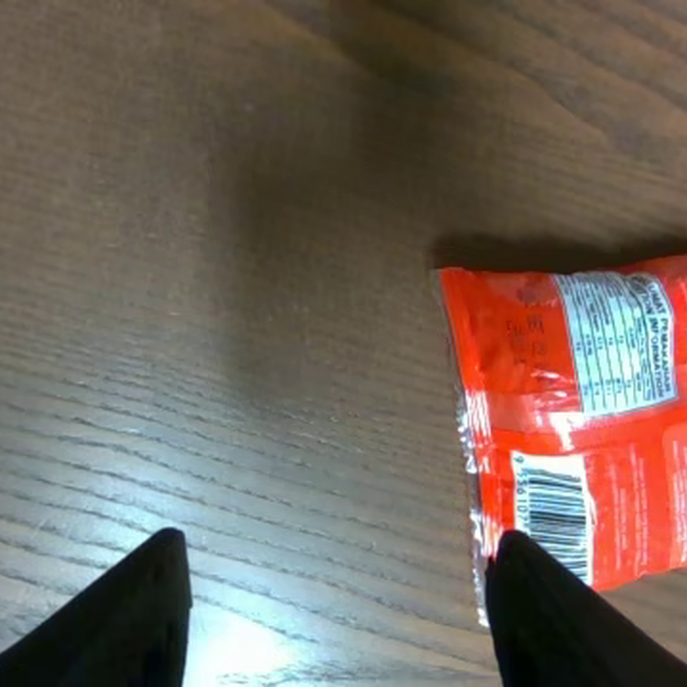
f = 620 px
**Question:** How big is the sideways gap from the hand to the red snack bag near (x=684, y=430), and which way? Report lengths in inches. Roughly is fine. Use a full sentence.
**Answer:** For the fingers to line up with the red snack bag near (x=684, y=430), the hand should shift 4 inches to the right.

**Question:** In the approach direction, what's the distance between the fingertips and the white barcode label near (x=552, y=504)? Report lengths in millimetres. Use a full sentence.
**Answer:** Along where the gripper points, the separation between its tips and the white barcode label near (x=552, y=504) is 72 millimetres.

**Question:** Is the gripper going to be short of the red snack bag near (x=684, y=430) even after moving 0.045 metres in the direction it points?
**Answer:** yes

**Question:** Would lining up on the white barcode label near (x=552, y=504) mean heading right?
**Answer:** yes

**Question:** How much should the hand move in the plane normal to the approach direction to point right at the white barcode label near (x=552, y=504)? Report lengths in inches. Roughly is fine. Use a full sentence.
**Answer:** Aligning the claw with the white barcode label near (x=552, y=504) in gripper coordinates takes 3 inches to the right and 2 inches down.

